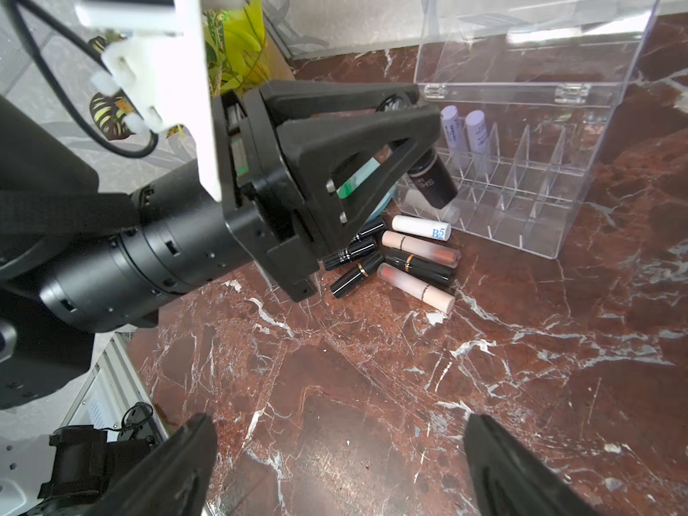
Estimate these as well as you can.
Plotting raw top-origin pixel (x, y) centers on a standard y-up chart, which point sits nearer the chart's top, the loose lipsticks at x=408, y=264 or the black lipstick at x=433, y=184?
the loose lipsticks
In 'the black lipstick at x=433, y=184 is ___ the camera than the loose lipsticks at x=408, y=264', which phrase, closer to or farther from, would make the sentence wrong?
farther from
